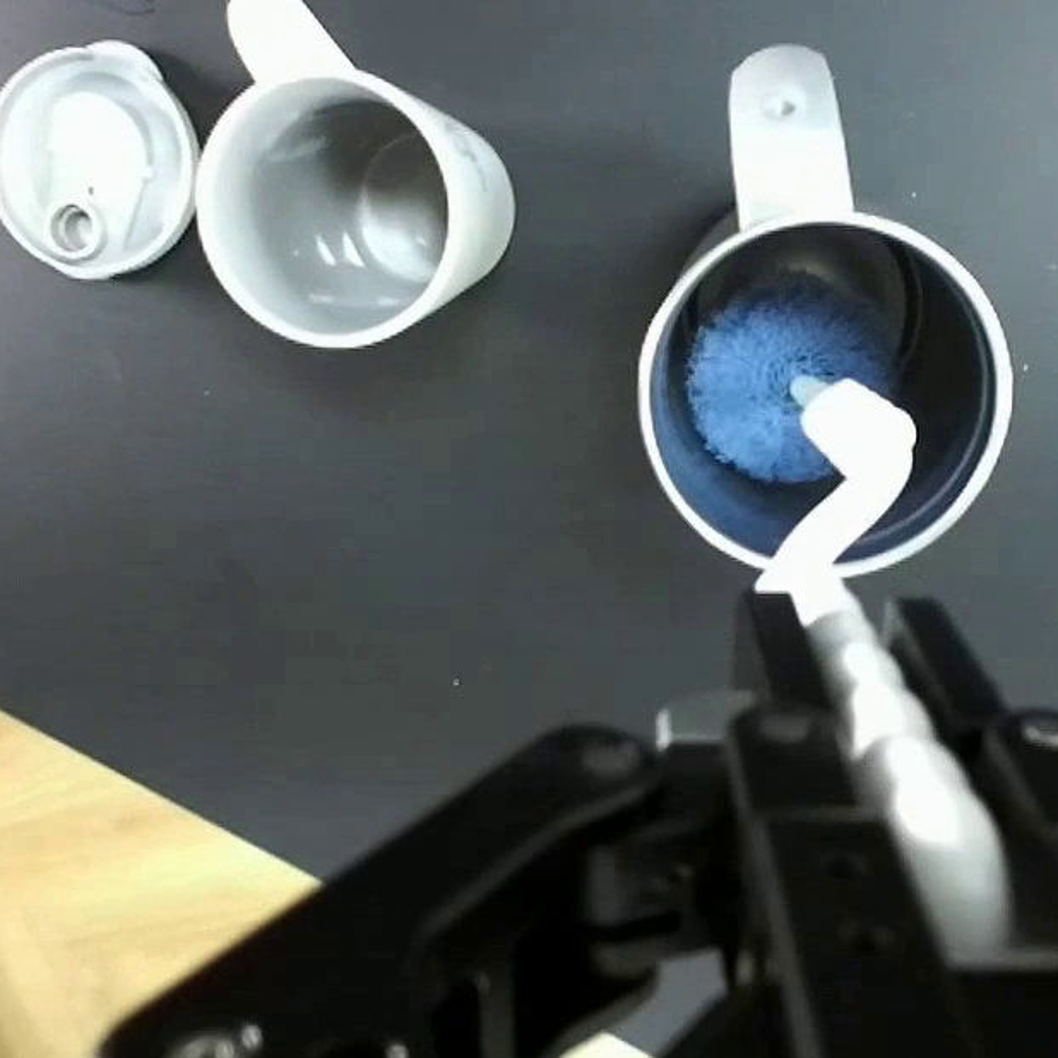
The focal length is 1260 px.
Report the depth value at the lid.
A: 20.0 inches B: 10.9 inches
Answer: A
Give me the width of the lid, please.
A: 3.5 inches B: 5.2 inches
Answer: A
